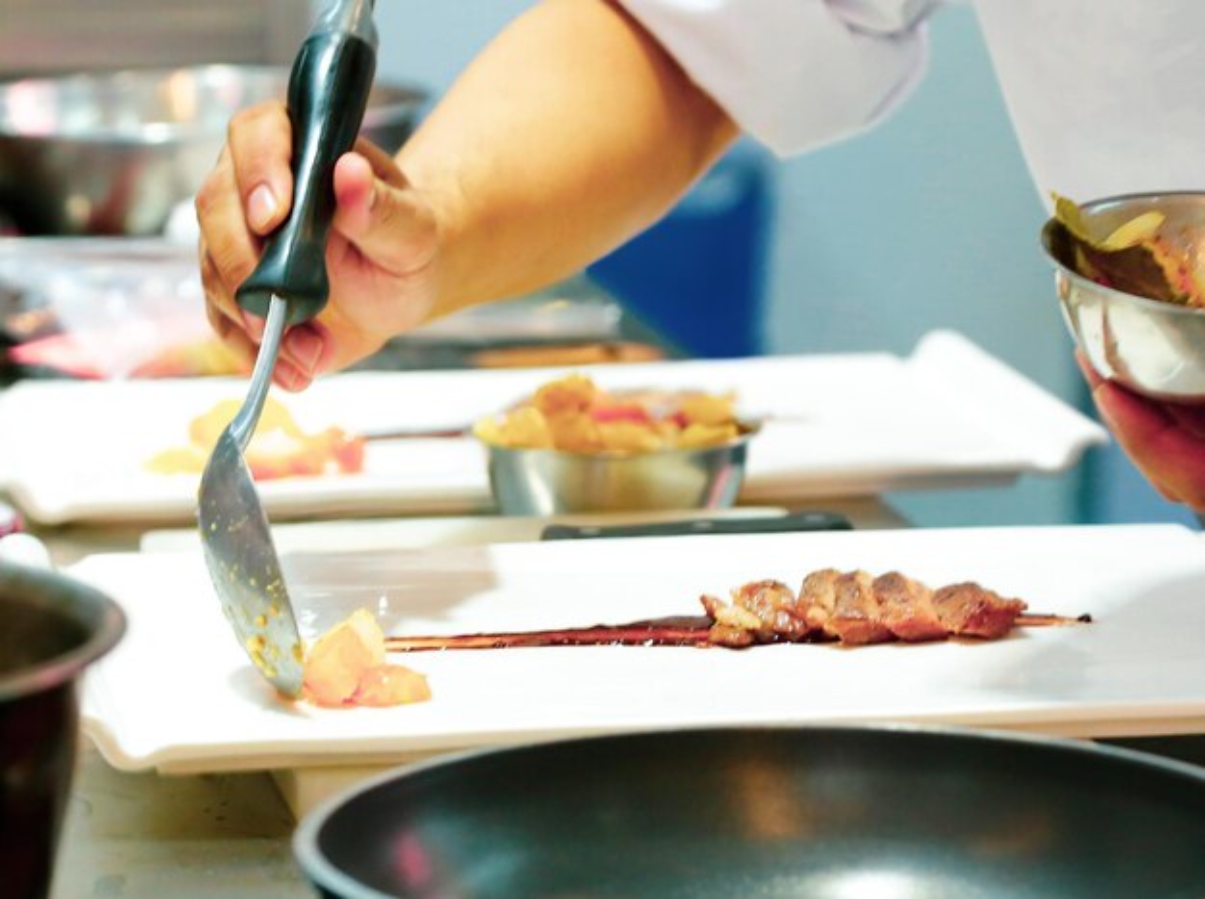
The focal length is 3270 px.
Question: the stainless steel spoon located at <251, 536> further from lens than the stainless steel bowl located at <616, 478>
Reply YES or NO.
Answer: NO.

Question: How much further from the camera does pixel <62, 374> appear to be than the metal bowl with food located at <615, 451> in m? Reply in plain English.
Answer: How much farther pixel <62, 374> is than the metal bowl with food located at <615, 451> from the camera: 0.30 m.

Question: the depth at pixel <1028, 8> in m? Reply in plain English.
Answer: In this image, the depth of pixel <1028, 8> is roughly 1.63 m.

Question: Let me know the depth of pixel <274, 147>. Measure in m. Reply in plain English.
Answer: From the lens, pixel <274, 147> is about 1.39 m away.

Question: Distance of pixel <797, 430> from camera < 4 m? Reply YES or NO.
Answer: YES.

Question: Distance, the stainless steel spoon located at <251, 536> to the stainless steel bowl located at <616, 478> in m? Reply in plain English.
Answer: The segment joining the stainless steel spoon located at <251, 536> and the stainless steel bowl located at <616, 478> has a length of 0.32 m.

Question: What's the as-the-crow-flies distance from pixel <274, 147> to the metal bowl with food located at <615, 451> in m? Reply in plain English.
Answer: A straight line from pixel <274, 147> to the metal bowl with food located at <615, 451> would be 0.26 m long.

